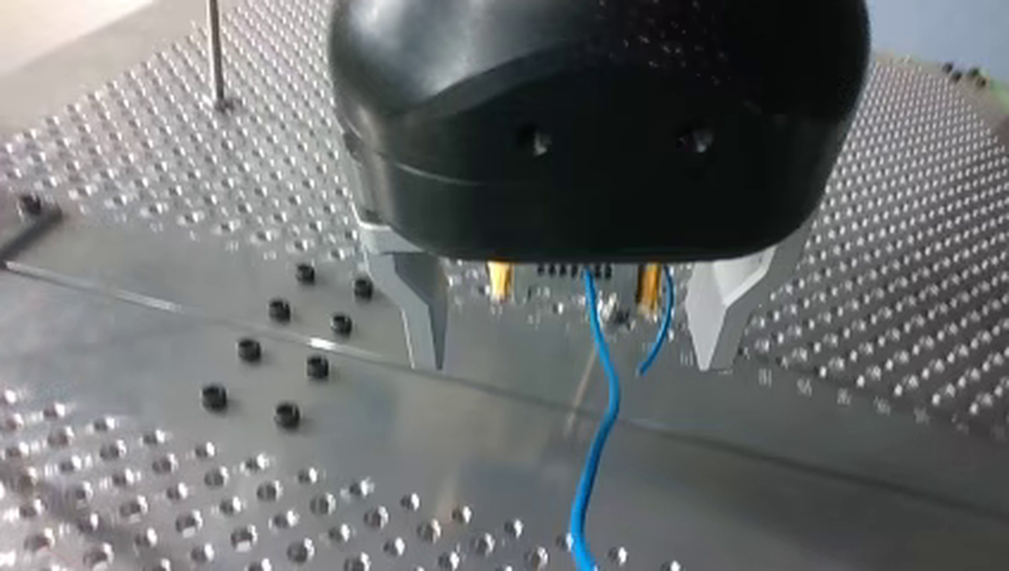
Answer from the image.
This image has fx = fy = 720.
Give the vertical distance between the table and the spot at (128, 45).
roughly 0.0 in
